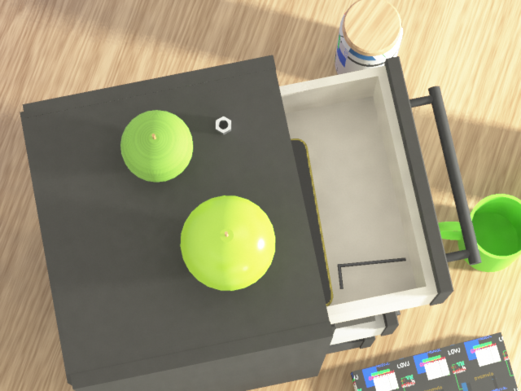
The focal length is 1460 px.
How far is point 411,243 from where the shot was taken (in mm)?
1283

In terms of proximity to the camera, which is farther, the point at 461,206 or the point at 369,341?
the point at 369,341

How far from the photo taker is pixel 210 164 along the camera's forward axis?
1235 millimetres

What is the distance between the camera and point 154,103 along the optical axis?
4.090 feet

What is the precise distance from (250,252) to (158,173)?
10.6 centimetres

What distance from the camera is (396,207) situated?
132.4 centimetres

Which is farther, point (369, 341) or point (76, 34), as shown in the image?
point (76, 34)

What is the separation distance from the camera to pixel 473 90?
1.668 m

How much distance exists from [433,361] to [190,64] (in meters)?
0.436

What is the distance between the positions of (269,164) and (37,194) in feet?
0.647

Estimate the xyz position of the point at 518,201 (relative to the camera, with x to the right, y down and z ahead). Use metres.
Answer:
(0.274, 0.006, 1.547)

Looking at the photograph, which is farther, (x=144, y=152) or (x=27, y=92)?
(x=27, y=92)

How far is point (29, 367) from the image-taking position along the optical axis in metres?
1.607

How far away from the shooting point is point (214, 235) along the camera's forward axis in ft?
3.778

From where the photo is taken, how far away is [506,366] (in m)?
1.580

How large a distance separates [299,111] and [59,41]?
1.456ft

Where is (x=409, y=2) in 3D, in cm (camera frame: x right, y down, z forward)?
(17.2, -22.3, 169.0)
